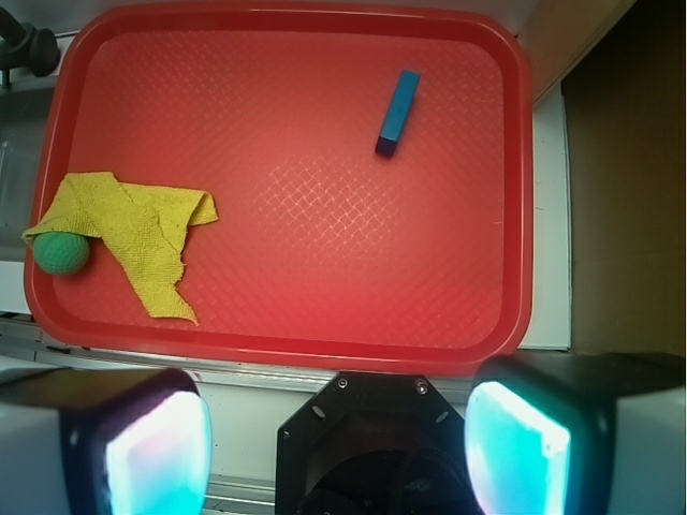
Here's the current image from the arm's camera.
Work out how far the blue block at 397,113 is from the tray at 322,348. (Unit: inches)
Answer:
7.7 inches
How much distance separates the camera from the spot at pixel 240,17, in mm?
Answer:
310 millimeters
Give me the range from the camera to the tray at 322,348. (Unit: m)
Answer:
0.275 meters
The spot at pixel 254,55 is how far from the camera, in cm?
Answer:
31.3 centimeters
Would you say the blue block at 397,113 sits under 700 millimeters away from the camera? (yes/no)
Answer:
yes
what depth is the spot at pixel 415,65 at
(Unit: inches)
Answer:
12.2 inches
